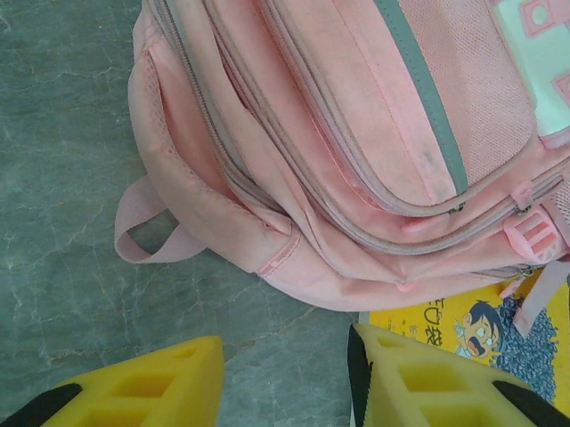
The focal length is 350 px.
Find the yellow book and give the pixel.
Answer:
[463, 329]

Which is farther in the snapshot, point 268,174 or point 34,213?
point 34,213

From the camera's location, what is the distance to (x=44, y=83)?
212 millimetres

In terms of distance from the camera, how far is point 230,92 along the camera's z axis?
0.173 m

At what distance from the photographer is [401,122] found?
0.196 metres

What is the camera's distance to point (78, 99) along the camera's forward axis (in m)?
0.217

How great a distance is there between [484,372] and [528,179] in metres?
0.234

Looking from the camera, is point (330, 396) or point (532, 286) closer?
point (330, 396)

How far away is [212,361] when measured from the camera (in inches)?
3.08

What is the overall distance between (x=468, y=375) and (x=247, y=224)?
0.436 ft

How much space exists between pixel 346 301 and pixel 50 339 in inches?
6.95

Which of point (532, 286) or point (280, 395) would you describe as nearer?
point (280, 395)

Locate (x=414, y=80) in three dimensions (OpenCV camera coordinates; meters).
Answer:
(0.076, -0.076, 0.196)

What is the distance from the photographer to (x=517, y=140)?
9.20 inches

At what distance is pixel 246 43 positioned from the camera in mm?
179

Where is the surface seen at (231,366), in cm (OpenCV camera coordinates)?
(-3.3, 10.1, 23.1)

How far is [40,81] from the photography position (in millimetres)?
211

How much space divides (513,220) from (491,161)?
0.167ft
